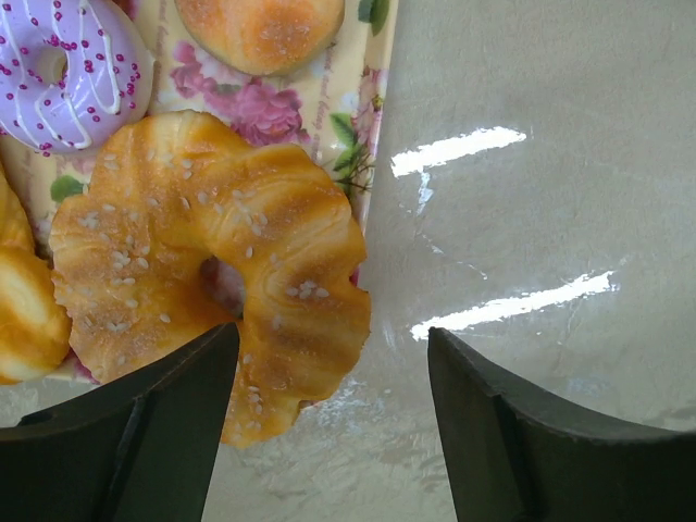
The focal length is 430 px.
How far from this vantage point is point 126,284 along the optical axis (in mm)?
166

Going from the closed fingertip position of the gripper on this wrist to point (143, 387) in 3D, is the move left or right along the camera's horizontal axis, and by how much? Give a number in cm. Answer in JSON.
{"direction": "left", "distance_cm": 3.7}

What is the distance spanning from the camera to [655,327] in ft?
0.700

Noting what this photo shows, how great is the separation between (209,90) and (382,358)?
0.501ft

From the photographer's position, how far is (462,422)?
0.103 metres

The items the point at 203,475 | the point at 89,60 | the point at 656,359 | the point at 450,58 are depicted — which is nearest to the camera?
the point at 203,475

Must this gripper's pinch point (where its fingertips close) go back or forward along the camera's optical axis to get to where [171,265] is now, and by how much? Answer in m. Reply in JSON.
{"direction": "forward", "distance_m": 0.024}

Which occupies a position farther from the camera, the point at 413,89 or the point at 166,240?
the point at 413,89

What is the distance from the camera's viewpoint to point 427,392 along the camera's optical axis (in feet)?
0.731

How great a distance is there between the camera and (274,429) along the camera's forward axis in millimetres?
177

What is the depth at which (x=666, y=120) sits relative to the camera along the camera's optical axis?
19.3 centimetres

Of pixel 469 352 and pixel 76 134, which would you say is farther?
pixel 76 134

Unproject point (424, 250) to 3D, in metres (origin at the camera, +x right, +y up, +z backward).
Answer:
(0.034, 0.007, -0.208)

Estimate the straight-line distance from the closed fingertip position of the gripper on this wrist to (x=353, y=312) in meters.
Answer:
0.024

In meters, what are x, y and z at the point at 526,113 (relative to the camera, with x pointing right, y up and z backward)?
(0.079, 0.069, -0.194)

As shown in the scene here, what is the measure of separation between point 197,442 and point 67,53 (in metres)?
0.151

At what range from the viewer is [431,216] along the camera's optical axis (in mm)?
204

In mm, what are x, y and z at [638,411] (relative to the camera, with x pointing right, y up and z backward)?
(151, -78, -223)

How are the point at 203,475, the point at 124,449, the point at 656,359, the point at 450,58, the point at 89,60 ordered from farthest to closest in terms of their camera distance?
1. the point at 656,359
2. the point at 450,58
3. the point at 89,60
4. the point at 203,475
5. the point at 124,449

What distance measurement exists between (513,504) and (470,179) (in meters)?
0.155

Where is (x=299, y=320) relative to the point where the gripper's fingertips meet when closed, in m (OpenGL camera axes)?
(-0.013, 0.003, -0.016)

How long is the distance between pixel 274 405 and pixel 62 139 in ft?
0.446

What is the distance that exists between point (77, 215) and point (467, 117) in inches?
6.71

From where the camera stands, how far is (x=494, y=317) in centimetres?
21.4

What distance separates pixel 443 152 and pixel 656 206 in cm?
10.6

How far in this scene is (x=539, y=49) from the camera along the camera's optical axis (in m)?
0.188
